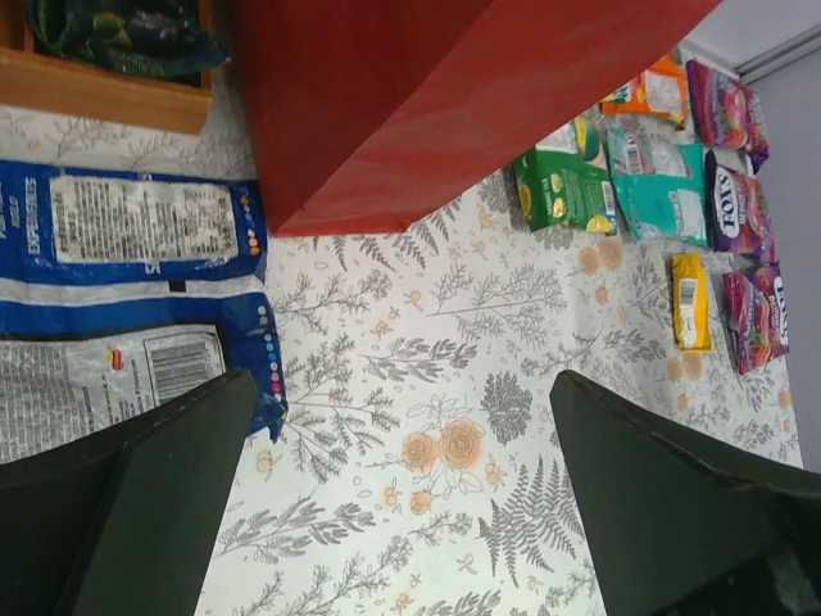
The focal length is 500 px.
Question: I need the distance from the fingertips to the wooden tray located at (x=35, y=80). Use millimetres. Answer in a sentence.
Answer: That's about 275 mm.

